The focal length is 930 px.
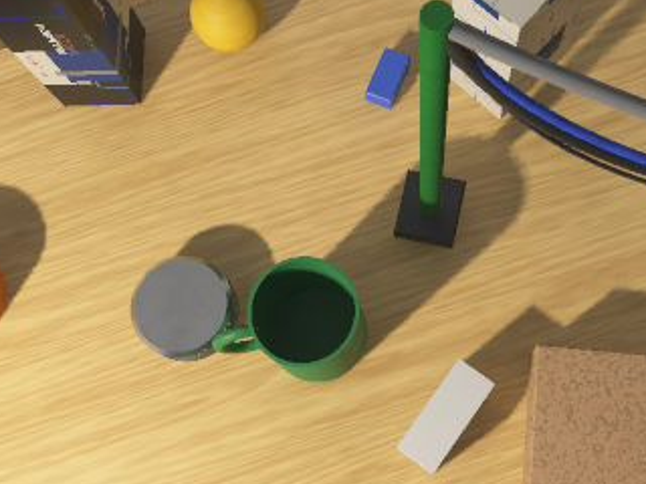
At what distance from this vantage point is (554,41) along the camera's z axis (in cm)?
75.9

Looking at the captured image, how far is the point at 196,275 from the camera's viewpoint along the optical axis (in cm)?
77.1

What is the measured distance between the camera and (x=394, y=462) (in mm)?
751

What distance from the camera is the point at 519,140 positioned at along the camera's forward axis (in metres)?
0.808

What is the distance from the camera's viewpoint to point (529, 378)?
0.746 meters

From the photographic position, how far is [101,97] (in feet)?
2.751

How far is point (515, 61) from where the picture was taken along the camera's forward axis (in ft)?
1.575

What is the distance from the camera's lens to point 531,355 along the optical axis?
2.444 feet
